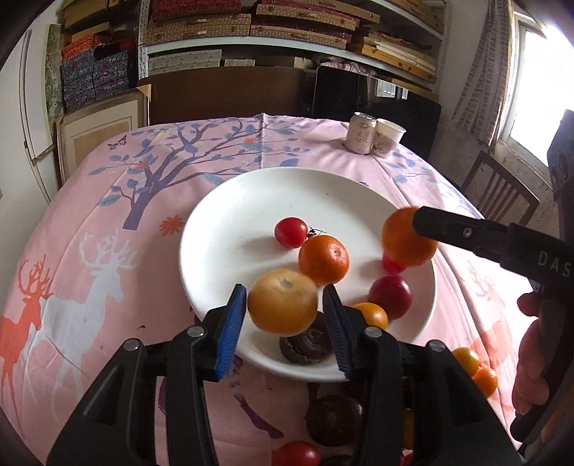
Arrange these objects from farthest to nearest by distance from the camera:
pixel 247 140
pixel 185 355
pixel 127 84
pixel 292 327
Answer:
pixel 127 84
pixel 247 140
pixel 292 327
pixel 185 355

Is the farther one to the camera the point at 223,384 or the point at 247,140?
the point at 247,140

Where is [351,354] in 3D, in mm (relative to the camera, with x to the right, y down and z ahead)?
(24, 43, 69)

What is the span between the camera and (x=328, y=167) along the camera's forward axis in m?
0.392

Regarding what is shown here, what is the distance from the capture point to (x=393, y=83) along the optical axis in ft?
3.283

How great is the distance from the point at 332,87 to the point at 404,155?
2.379ft

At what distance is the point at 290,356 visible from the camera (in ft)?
0.440

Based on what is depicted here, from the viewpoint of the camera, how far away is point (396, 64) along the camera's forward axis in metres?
0.916

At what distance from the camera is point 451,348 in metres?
0.159

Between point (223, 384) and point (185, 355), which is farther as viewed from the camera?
point (223, 384)

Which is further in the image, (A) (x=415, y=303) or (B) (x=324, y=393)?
(A) (x=415, y=303)

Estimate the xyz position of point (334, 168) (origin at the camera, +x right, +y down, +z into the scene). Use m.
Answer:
(0.094, -0.126, 0.392)

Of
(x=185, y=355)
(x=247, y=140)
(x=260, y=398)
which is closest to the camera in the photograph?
(x=185, y=355)

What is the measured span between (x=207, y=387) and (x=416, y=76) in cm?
177.6

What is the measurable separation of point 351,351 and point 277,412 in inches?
4.19

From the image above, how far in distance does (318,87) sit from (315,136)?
0.695 m

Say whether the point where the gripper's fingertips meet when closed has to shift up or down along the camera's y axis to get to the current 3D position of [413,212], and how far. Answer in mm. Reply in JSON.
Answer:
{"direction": "up", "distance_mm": 51}

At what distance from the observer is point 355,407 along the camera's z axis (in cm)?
10.6

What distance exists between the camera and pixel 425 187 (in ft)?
1.276

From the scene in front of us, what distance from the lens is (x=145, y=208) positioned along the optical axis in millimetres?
258

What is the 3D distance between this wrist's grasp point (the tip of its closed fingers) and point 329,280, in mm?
62

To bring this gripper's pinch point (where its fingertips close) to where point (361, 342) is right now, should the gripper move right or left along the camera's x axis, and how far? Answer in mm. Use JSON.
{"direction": "right", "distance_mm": 30}

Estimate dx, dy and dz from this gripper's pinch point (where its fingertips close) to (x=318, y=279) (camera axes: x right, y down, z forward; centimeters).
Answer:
(2.8, 0.1, 4.9)

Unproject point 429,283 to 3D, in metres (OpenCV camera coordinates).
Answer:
(0.147, 0.048, 0.185)

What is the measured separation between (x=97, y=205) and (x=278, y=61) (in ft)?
3.924

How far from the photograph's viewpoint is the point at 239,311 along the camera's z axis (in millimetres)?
100

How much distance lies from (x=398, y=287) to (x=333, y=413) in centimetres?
11.2
